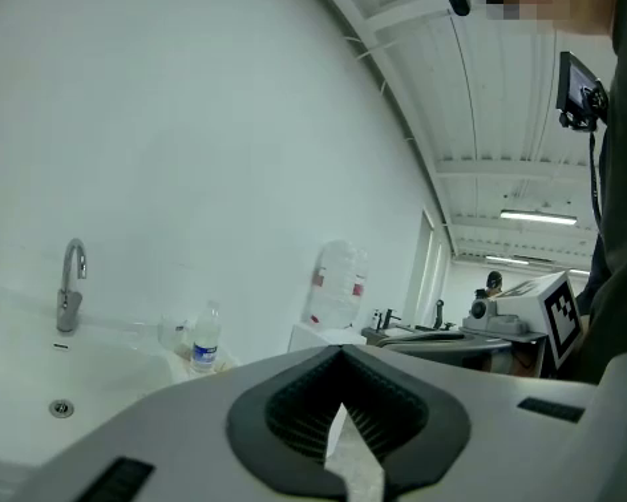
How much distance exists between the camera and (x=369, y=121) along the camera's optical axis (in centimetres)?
133.4

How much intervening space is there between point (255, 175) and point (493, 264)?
5.114m

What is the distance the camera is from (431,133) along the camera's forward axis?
5.964 ft

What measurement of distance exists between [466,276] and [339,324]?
4445 millimetres

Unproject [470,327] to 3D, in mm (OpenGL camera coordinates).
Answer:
(160, -81, -162)

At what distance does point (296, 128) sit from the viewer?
89.8cm

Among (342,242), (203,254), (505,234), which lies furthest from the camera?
(505,234)

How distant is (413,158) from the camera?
6.747ft

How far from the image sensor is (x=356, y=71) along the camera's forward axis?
45.26 inches

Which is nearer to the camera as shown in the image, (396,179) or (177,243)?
(177,243)

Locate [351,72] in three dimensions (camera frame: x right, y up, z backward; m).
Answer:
(0.229, 1.265, -1.111)

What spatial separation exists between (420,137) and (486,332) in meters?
2.256

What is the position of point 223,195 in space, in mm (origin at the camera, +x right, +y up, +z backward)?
(-340, 205, -720)

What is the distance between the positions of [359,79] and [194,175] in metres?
1.375

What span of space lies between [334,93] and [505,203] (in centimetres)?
316.2

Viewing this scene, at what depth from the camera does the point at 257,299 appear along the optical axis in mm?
873

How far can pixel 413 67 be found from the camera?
118.5 centimetres

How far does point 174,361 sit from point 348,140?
1400mm

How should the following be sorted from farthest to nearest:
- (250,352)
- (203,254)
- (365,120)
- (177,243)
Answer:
(365,120), (250,352), (203,254), (177,243)

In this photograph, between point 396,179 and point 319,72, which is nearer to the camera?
point 319,72

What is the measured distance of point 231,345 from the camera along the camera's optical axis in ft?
2.632

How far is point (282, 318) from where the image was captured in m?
0.981

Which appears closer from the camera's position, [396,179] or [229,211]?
[229,211]
